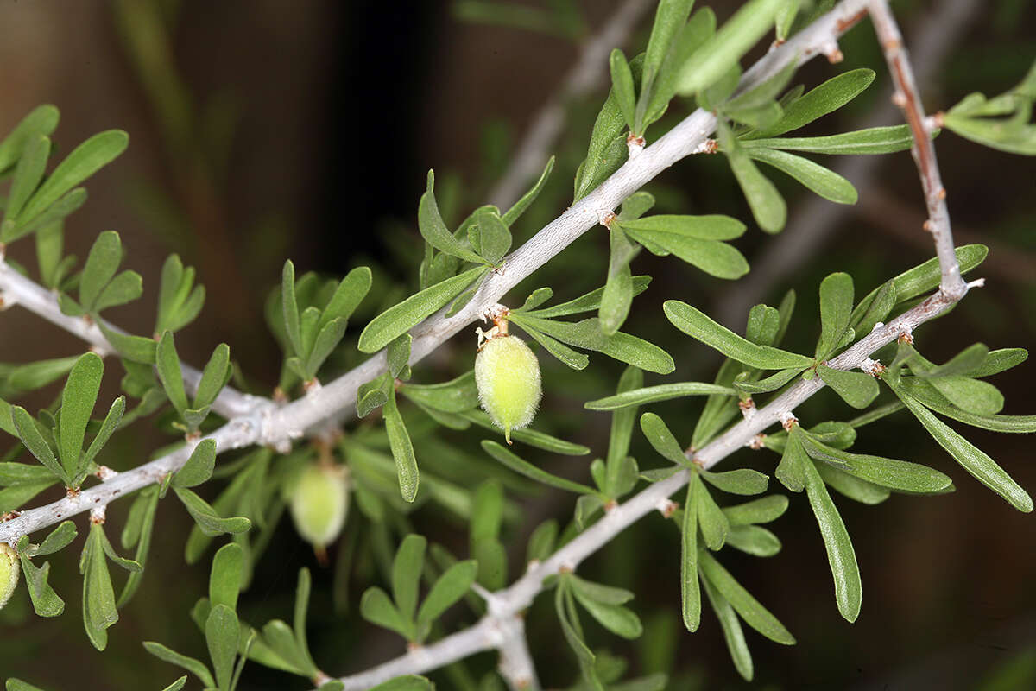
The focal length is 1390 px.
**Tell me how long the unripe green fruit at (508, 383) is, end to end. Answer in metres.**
0.010 metres.

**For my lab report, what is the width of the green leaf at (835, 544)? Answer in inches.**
0.1 inches.

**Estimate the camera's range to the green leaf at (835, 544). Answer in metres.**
0.135 metres.

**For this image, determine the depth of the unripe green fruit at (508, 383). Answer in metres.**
0.133 metres.

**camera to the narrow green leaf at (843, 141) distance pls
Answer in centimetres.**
12.9 centimetres.

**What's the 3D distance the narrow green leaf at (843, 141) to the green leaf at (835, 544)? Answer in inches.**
1.5 inches.

